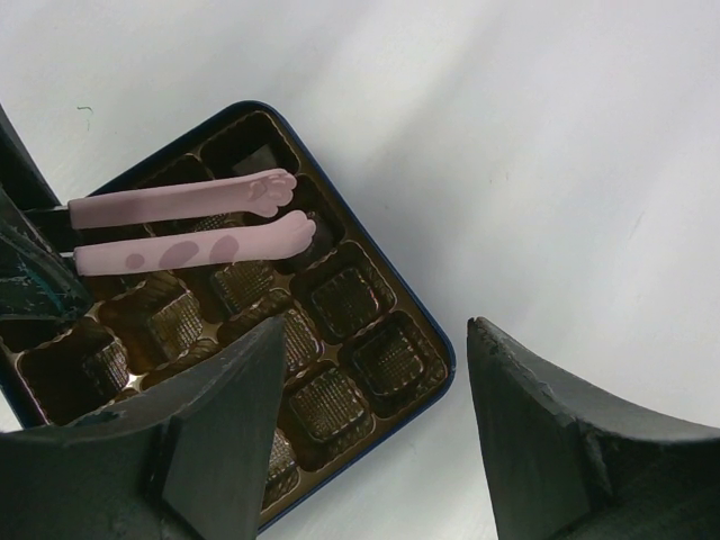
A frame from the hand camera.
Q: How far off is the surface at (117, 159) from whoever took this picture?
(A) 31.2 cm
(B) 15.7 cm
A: A
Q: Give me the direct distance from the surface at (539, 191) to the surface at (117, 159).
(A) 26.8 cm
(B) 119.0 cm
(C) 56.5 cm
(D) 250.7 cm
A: A
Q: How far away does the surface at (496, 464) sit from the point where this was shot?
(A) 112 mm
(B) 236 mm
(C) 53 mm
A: A
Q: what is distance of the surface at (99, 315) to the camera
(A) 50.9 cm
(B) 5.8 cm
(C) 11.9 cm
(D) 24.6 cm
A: D
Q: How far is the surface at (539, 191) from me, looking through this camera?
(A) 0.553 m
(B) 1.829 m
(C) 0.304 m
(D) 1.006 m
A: C
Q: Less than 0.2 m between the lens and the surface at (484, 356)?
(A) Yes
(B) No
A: A
